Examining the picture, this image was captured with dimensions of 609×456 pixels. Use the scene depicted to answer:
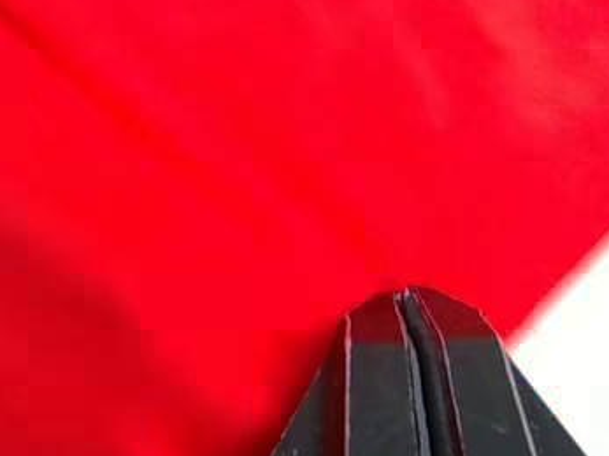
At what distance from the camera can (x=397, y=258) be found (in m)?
0.099

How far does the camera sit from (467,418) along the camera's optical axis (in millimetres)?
64

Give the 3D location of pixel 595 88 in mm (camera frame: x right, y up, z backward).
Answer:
(53, 25, -120)

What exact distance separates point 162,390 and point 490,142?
6.4 centimetres

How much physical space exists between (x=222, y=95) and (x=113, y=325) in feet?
0.127

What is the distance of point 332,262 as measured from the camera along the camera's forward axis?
97 millimetres

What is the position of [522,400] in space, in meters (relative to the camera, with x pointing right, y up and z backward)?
(0.021, -0.017, -0.065)

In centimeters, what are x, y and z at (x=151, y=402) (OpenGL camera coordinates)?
(-1.8, -2.1, -8.2)

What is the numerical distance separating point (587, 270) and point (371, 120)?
0.041 meters

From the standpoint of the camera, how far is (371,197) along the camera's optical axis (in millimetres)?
103

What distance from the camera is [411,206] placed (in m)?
0.103

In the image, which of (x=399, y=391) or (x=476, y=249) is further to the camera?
(x=476, y=249)

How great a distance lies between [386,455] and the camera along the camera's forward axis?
0.062 metres

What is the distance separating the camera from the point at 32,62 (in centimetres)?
10.0

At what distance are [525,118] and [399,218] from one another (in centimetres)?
3.2

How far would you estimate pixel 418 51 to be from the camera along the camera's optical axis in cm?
11.7

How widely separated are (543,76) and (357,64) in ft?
0.115

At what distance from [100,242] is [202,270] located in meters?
0.013

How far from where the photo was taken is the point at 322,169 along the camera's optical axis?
10.3cm
